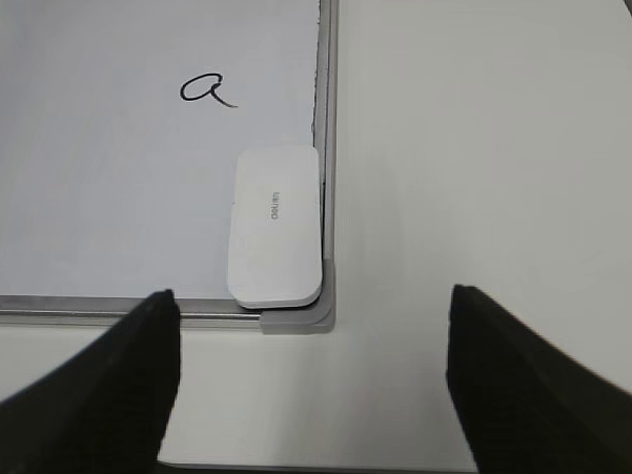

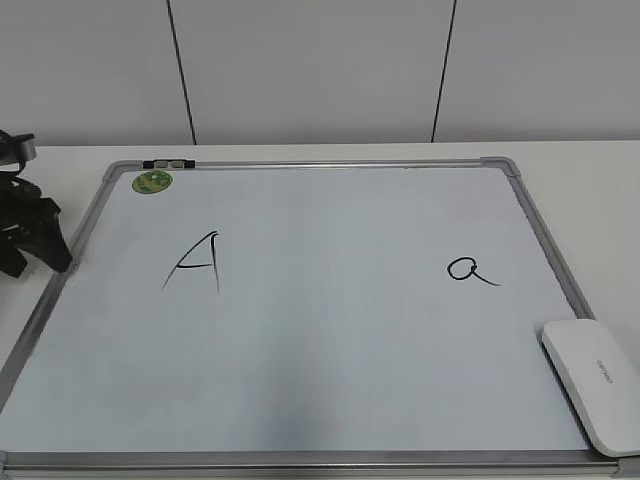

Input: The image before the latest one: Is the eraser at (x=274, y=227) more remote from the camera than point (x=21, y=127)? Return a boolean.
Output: false
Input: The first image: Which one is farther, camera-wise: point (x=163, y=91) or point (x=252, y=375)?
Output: point (x=163, y=91)
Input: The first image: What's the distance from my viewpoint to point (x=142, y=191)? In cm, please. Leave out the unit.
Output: 41.2
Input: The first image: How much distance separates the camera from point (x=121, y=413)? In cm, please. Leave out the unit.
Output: 8.9
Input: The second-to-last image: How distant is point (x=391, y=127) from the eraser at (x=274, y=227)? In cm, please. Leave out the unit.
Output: 16.2
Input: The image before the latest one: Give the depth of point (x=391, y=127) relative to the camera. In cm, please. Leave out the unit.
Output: 44.4
